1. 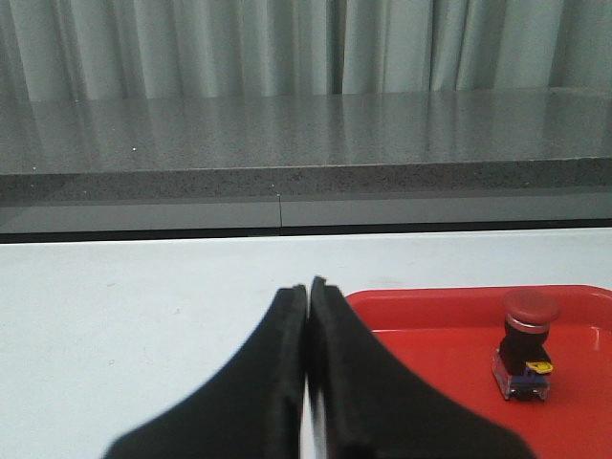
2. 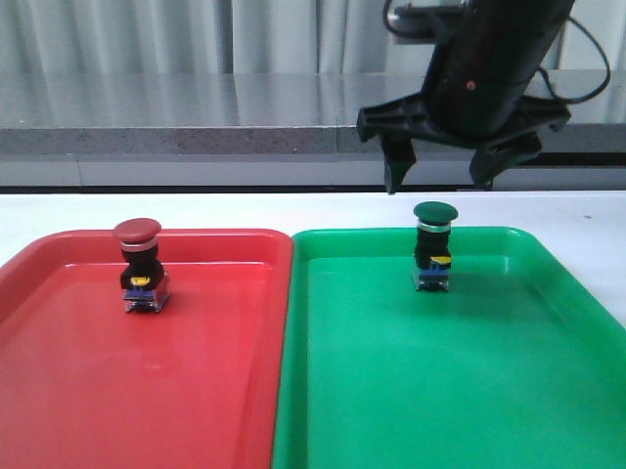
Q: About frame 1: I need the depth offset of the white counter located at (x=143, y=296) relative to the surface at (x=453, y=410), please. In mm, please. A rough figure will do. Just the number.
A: 433
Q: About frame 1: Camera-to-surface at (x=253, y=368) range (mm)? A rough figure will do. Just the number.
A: 74
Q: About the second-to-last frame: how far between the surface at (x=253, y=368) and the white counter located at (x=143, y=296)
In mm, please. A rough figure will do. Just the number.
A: 454
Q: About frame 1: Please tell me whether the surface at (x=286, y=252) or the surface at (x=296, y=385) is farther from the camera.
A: surface at (x=286, y=252)
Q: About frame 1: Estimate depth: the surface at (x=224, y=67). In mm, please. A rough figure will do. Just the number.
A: 1069
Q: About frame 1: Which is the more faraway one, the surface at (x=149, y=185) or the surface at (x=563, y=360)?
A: surface at (x=149, y=185)
